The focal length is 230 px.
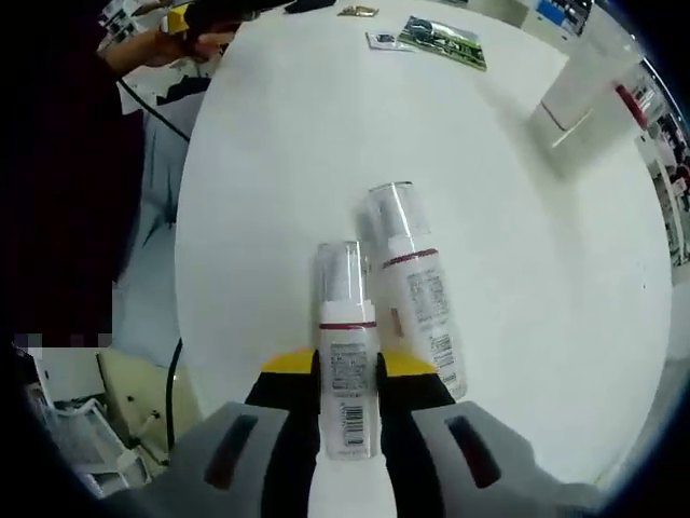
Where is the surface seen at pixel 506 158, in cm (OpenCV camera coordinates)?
(16.5, -10.0, 18.4)

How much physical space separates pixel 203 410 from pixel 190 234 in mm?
142

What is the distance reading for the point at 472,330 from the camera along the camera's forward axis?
0.149m

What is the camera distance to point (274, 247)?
0.153m

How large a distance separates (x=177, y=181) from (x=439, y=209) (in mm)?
363

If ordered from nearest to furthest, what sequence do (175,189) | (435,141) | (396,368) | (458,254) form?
(396,368), (458,254), (435,141), (175,189)

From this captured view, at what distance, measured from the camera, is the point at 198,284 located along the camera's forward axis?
0.466 feet

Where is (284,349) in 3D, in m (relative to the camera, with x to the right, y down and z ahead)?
(-0.044, 0.065, 0.139)

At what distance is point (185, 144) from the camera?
10.54 inches

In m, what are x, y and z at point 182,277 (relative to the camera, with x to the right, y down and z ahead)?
(-0.125, 0.019, 0.137)

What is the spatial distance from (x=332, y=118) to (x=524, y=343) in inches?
10.47

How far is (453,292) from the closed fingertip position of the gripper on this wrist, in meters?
0.074

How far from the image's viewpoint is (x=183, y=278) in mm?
137

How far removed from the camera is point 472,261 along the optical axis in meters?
0.160

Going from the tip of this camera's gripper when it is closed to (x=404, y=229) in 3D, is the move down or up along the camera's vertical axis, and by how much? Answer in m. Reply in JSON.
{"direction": "up", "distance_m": 0.069}

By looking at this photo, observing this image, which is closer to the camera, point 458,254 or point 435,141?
point 458,254

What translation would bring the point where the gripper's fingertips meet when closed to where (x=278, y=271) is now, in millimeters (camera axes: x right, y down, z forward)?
(-60, -43, 22)

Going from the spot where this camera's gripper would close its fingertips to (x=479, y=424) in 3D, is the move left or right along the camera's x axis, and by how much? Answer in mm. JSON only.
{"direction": "right", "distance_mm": 28}

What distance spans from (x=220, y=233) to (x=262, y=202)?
40 mm

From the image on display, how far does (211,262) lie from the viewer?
147 mm

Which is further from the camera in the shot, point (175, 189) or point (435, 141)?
point (175, 189)

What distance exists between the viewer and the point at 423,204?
0.167 metres

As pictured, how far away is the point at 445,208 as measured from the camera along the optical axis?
167 mm

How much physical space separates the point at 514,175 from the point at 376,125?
150 mm

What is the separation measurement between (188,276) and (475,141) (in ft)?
0.930

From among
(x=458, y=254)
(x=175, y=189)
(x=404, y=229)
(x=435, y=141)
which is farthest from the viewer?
(x=175, y=189)

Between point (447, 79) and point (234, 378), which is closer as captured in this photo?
point (234, 378)
